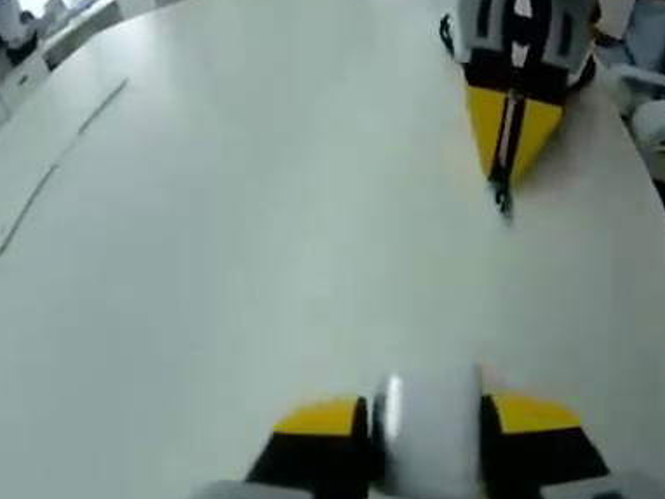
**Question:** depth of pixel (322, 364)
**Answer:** about 0.157 meters

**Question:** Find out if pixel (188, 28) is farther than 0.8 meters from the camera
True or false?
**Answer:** false

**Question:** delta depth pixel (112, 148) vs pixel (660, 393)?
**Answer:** about 0.212 meters

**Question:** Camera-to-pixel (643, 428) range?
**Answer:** about 0.100 meters

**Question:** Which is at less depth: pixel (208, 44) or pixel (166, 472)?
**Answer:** pixel (166, 472)

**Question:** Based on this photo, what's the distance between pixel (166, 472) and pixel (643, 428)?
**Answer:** about 0.218 meters

